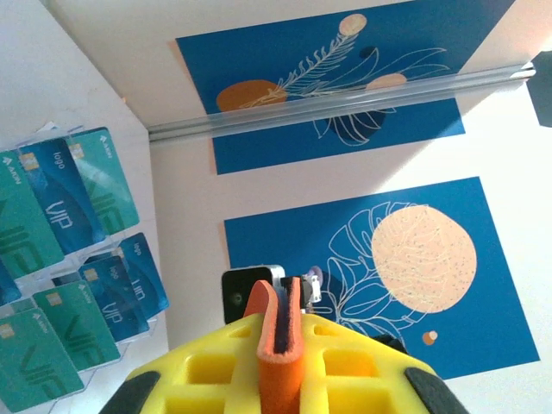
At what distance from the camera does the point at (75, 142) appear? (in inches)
9.9 in.

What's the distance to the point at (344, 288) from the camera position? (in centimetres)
74.7 cm.

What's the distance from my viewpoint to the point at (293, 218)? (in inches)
30.9 in.

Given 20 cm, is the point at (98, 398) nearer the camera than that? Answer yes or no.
No.

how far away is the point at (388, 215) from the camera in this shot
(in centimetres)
79.1 cm.

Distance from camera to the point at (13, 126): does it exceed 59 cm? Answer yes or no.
No.

